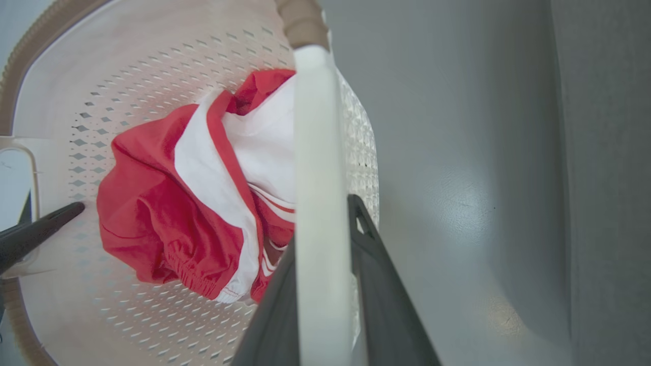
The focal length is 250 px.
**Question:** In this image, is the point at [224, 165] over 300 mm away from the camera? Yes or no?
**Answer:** no

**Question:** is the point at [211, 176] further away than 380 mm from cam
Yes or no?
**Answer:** no

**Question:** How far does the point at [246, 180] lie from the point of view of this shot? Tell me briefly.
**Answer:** Close to 169 mm.

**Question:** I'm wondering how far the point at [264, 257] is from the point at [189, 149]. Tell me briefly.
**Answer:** Looks like 89 mm.

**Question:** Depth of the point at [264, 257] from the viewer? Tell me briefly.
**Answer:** Its depth is about 172 mm.

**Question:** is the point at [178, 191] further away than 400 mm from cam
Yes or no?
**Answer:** no

